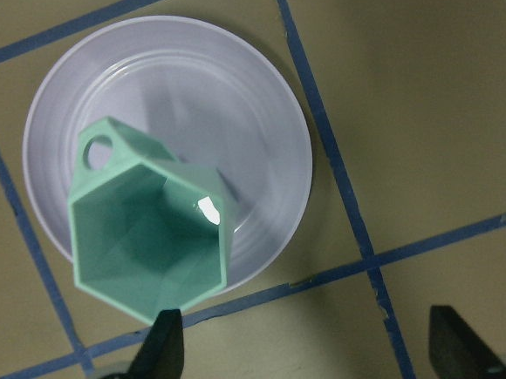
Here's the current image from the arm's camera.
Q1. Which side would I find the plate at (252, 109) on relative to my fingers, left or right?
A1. left

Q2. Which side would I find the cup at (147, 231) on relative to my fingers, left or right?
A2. left

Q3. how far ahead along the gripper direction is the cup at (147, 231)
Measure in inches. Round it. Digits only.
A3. 5

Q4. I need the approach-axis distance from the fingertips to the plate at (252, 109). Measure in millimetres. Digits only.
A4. 139

